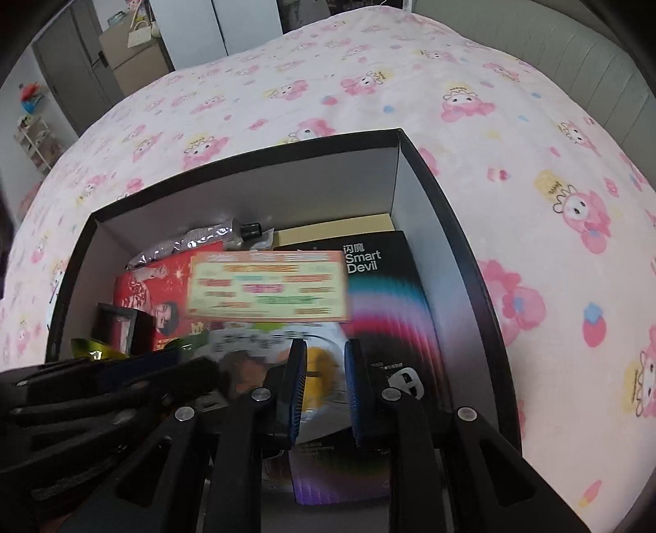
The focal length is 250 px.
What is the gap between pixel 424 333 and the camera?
15.1cm

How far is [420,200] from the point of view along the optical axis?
0.15 meters

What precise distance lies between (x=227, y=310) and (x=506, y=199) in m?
0.25

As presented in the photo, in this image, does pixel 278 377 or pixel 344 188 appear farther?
pixel 344 188

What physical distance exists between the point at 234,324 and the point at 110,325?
0.15 metres

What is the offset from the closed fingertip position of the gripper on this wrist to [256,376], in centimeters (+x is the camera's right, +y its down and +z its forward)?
(-4.0, 1.8, 0.4)

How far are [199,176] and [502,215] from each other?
255 millimetres

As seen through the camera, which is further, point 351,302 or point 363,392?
point 351,302

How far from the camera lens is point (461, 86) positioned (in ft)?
0.84

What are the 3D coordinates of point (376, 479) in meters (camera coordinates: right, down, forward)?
(0.030, 0.117, 0.112)

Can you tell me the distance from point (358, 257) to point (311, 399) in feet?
0.33

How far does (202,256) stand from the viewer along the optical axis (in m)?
0.16

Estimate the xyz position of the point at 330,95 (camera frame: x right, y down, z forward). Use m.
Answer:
(0.010, -0.309, 0.341)

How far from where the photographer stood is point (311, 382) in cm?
13.3

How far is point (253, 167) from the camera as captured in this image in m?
0.17

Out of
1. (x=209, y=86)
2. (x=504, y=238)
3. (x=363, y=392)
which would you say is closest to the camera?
(x=363, y=392)

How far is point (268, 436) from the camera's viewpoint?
0.207 ft

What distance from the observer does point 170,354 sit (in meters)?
0.13

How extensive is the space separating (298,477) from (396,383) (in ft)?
0.27

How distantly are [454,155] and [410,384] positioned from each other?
0.24 m

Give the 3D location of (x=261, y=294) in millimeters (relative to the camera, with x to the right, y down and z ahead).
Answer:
(-40, 9, 157)

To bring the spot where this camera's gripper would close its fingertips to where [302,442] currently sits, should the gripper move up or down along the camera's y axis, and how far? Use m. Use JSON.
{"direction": "down", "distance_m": 0.058}

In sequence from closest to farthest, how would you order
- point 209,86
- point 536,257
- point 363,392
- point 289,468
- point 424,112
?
1. point 363,392
2. point 289,468
3. point 536,257
4. point 424,112
5. point 209,86

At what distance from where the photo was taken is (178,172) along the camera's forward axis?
31.0 cm

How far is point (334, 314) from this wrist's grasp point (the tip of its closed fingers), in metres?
0.03

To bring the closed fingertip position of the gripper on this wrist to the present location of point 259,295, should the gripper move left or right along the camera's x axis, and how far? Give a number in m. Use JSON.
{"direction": "left", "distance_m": 0.042}
